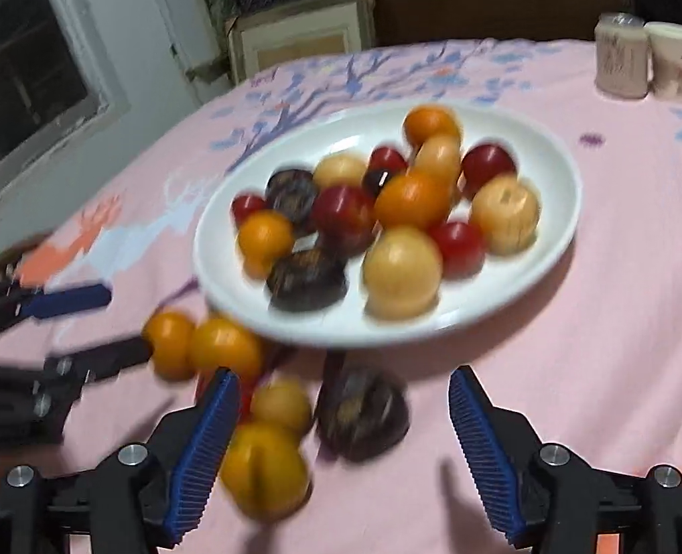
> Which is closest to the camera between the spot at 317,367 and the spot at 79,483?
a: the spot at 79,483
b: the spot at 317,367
a
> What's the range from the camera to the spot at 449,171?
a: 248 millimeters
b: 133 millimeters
a
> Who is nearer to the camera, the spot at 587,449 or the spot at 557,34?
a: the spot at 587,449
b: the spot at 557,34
a
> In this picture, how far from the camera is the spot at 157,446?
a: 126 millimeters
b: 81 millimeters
b
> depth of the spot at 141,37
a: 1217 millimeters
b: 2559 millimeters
a
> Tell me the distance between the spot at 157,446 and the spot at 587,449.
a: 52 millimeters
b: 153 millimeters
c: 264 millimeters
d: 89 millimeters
b
